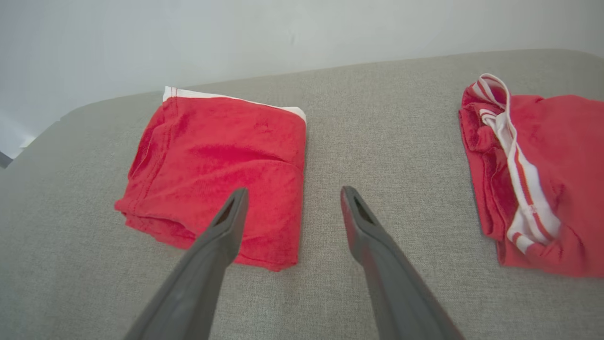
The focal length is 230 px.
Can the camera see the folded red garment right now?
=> yes
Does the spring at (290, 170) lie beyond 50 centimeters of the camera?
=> No spring in view, so I can't say.
